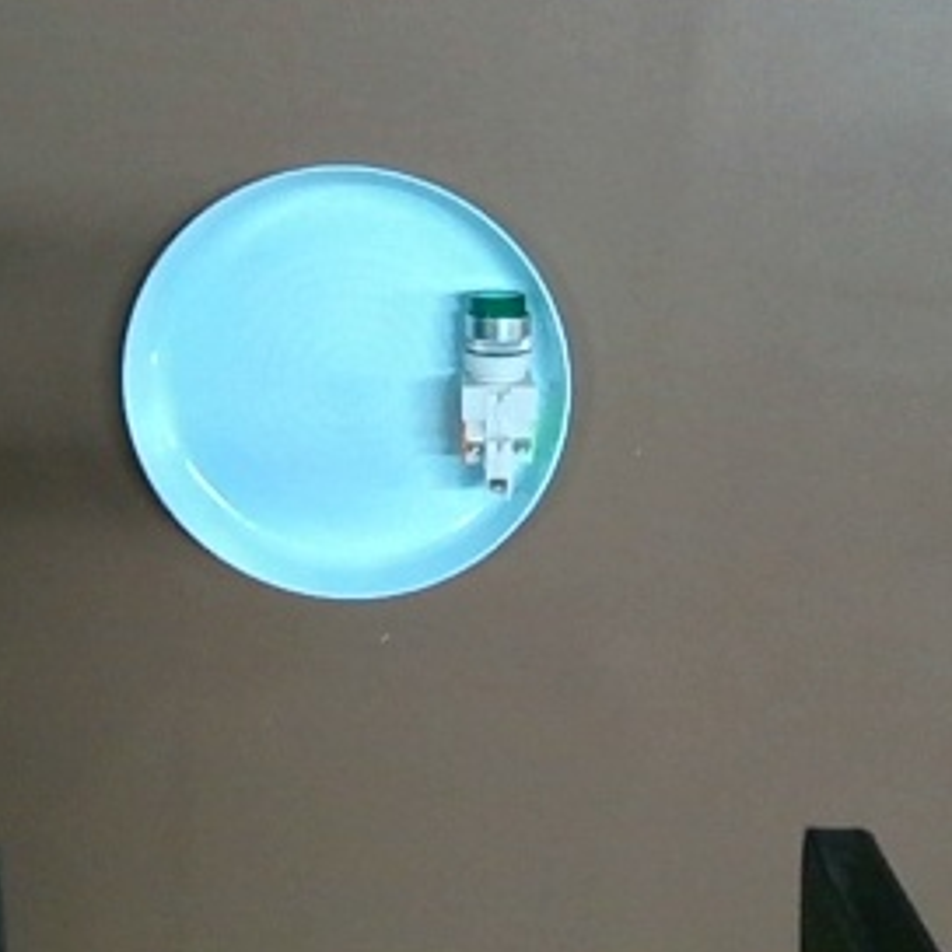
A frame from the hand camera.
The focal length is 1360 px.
the light blue plate located at (292, 337) measured width:
18.5 centimeters
lens-to-light blue plate located at (292, 337) distance:
57.1 centimeters
